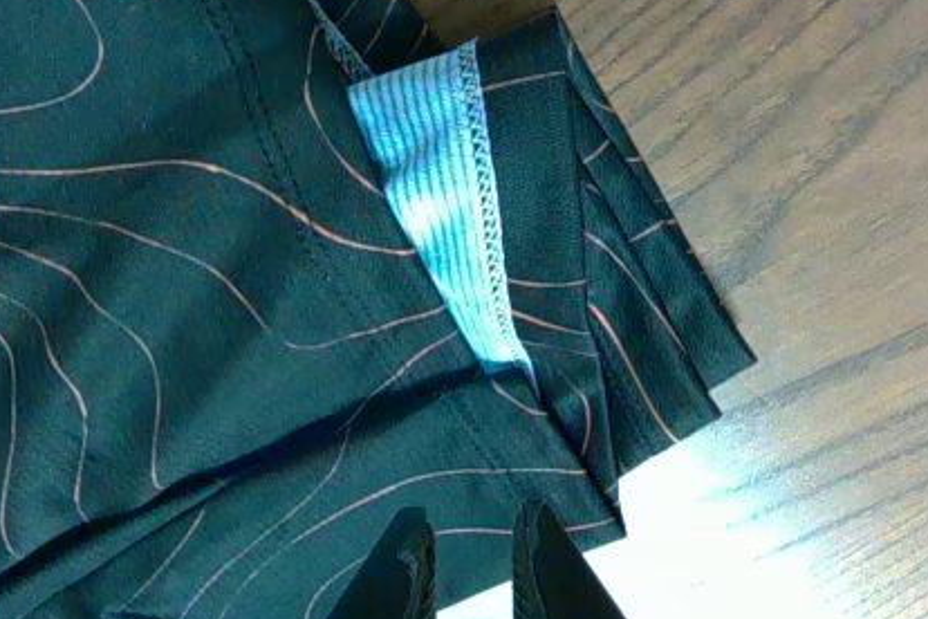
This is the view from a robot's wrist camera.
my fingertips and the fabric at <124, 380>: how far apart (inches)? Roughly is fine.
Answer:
4
